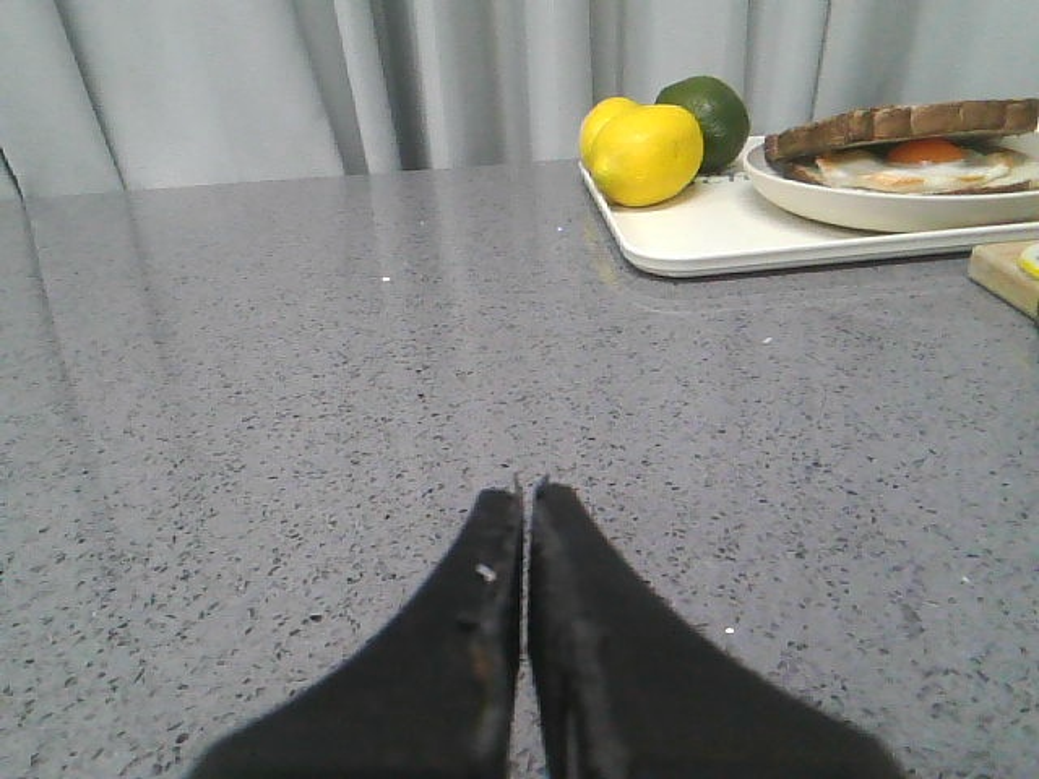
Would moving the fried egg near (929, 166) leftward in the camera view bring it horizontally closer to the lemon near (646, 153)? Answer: yes
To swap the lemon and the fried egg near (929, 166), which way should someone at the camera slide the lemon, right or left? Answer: right
